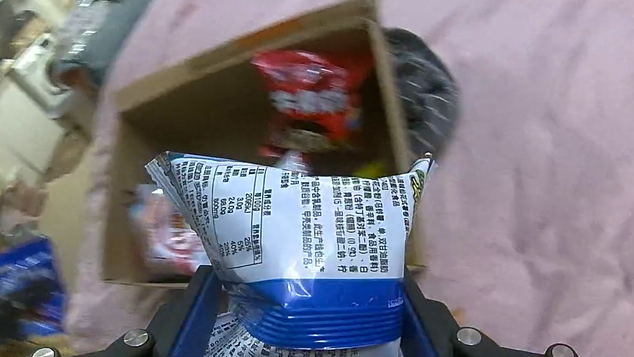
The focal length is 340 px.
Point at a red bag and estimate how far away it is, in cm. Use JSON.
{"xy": [314, 91], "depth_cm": 25.6}
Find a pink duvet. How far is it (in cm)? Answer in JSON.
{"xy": [589, 212], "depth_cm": 20.4}
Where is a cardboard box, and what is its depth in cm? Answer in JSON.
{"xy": [207, 103], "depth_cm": 32.2}
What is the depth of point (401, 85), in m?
0.313
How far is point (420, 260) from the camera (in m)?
0.179
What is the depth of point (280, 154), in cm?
28.9
